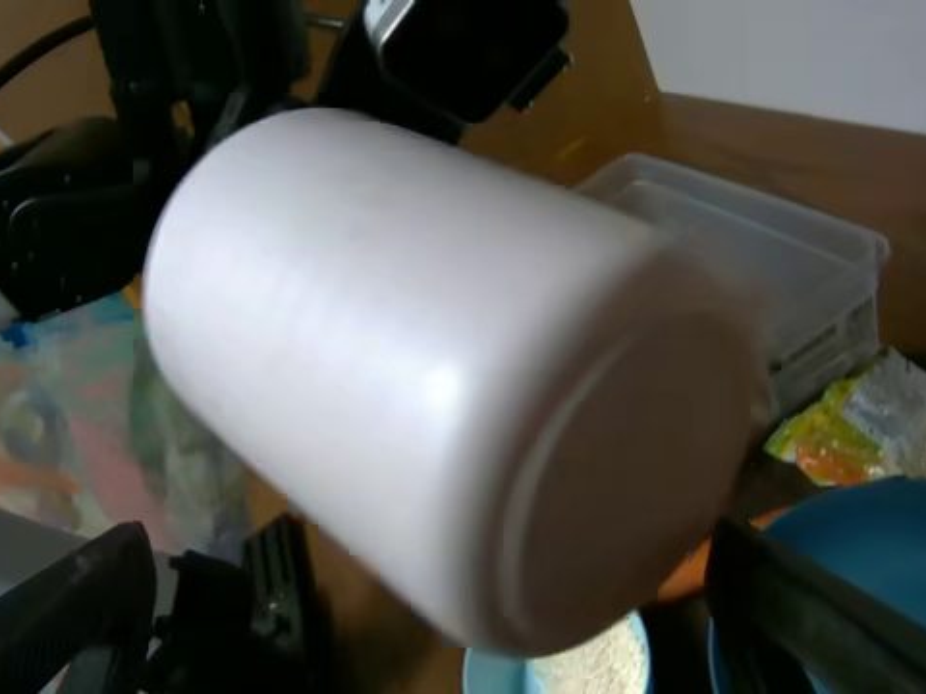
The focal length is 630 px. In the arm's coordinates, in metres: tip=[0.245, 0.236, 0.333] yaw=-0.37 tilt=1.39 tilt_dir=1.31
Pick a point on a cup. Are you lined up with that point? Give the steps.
Cup: at (425, 367)
Going straight down, the gripper lands at: (434, 573)
Offset right in the image ≈ 0.020 m
Offset up in the image ≈ -0.002 m
Image right, in the arm's axes = (cos(yaw), sin(yaw)) = (cos(-0.37), sin(-0.37)) = (0.932, -0.362)
Image up, in the arm's axes = (-sin(yaw), cos(yaw)) = (0.362, 0.932)
Move = offset right × image right + offset up × image up = 0.020 × (0.932, -0.362) + (-0.002) × (0.362, 0.932) = (0.018, -0.009) m
New position = tip + move = (0.245, 0.236) + (0.018, -0.009) = (0.263, 0.227) m
Distance to move = √(0.018² + (-0.009)²) = 0.02012 m
Lined up (within 0.02 m)? 0.02012 ≥ 0.02, so no
